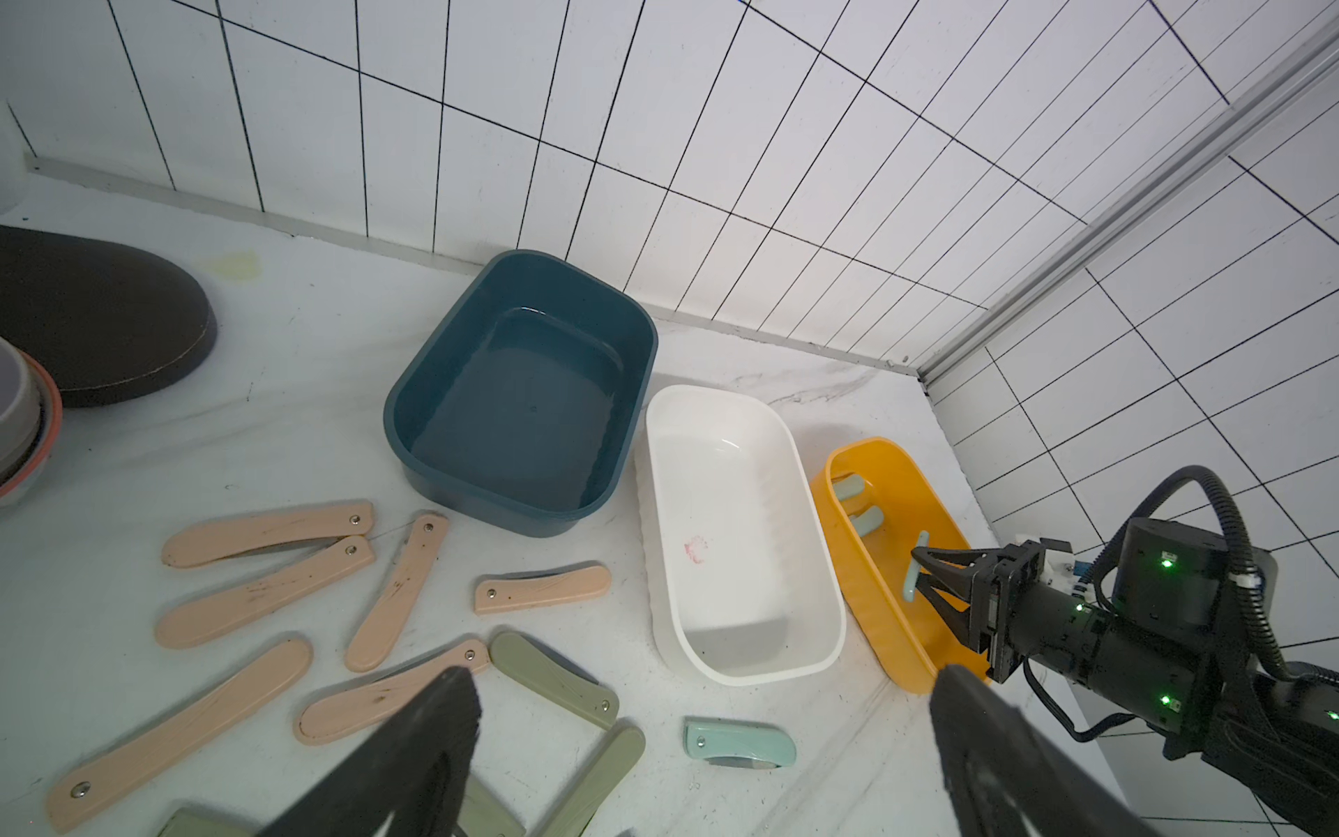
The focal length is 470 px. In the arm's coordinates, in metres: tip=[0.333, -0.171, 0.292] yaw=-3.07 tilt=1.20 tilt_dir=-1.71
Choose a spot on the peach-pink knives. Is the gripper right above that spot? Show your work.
Peach-pink knives: pixel (261, 531)
Going straight down, the gripper lands at: (476, 778)
Error right in the image ≈ -0.157 m
Error up in the image ≈ 0.112 m
Image right, in the arm's axes = (cos(yaw), sin(yaw)) = (cos(-3.07), sin(-3.07)) = (-0.997, -0.072)
Image up, in the arm's axes = (-sin(yaw), cos(yaw)) = (0.072, -0.997)
Move = error right × image right + error up × image up = -0.157 × (-0.997, -0.072) + 0.112 × (0.072, -0.997) = (0.165, -0.100) m
Target = tip + move = (0.333, -0.171) + (0.165, -0.100) = (0.498, -0.271) m
Distance to move = √(0.165² + (-0.100)²) = 0.193 m
Lined up (within 0.02 m)? 0.193 ≥ 0.02, so no
